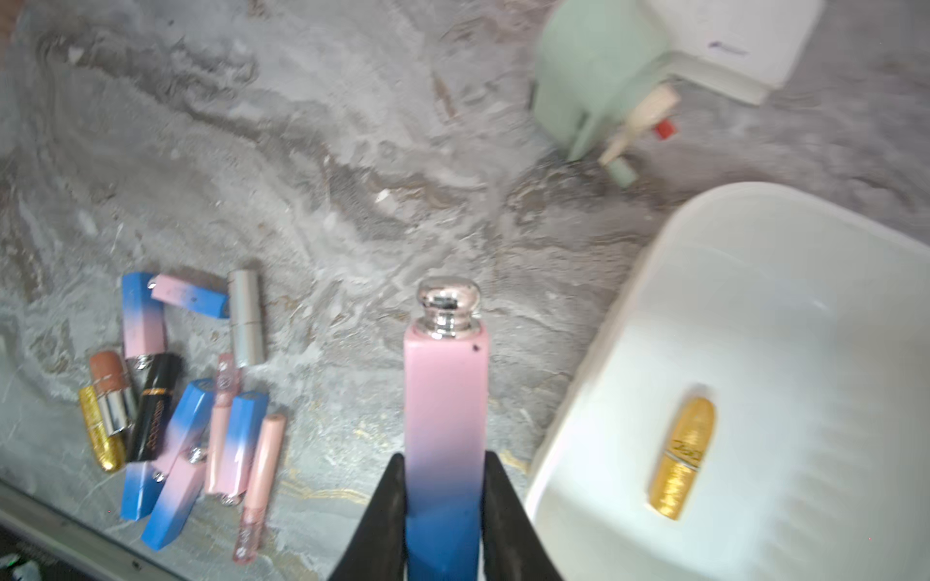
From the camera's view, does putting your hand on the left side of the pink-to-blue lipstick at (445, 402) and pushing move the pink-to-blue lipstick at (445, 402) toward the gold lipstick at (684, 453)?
Yes.

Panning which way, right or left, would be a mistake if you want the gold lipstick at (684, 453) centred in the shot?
Left.

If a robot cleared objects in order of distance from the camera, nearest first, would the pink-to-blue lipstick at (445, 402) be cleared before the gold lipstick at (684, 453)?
Yes.

